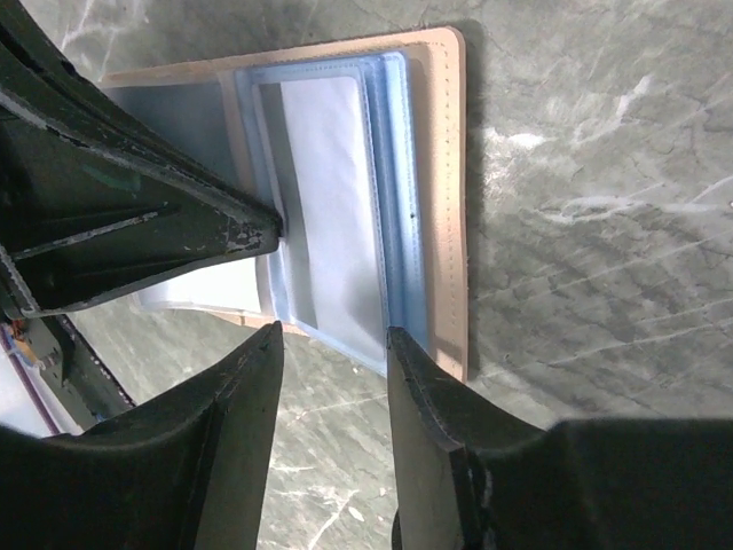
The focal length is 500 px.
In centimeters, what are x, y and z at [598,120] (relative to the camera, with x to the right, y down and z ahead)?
(5.2, -3.4, 11.1)

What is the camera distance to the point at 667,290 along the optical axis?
116 mm

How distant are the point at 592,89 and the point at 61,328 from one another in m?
0.405

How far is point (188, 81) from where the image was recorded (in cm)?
17.1

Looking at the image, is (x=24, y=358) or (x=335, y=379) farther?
(x=24, y=358)

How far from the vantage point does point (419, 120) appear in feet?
0.427

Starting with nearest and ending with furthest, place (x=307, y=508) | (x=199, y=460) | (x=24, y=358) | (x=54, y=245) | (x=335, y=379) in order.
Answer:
(x=199, y=460), (x=54, y=245), (x=335, y=379), (x=307, y=508), (x=24, y=358)

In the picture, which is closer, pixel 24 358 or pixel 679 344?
pixel 679 344

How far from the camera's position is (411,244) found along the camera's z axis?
0.143 metres

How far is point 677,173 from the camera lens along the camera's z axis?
0.349 ft

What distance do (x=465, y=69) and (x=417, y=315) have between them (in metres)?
0.070

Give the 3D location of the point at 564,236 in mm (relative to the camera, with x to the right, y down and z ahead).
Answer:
(49, -10, 126)

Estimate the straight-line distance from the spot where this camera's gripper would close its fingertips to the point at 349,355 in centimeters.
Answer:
2.9

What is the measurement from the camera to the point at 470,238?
0.142 meters

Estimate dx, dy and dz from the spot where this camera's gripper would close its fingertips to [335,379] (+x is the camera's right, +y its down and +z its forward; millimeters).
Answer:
(-3, 24, 52)

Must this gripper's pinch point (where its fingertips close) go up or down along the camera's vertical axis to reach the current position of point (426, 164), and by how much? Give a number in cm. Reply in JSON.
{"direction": "up", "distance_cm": 4.8}

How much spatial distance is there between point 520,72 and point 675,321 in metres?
0.068

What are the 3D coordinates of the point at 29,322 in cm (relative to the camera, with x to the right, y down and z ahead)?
(-28.6, 4.0, 41.0)

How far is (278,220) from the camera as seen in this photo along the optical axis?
0.568ft

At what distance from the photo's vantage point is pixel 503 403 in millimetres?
156

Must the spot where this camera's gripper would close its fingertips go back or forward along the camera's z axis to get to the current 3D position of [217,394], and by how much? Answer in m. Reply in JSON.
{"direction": "back", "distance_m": 0.060}

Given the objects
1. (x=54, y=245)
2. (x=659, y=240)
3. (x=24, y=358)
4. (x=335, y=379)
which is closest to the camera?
(x=659, y=240)

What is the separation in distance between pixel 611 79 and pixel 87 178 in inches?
5.56

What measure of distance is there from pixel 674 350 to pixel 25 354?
551 mm

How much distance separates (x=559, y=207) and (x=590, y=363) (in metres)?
0.043

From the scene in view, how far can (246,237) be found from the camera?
0.556 feet

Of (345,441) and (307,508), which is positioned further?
(307,508)
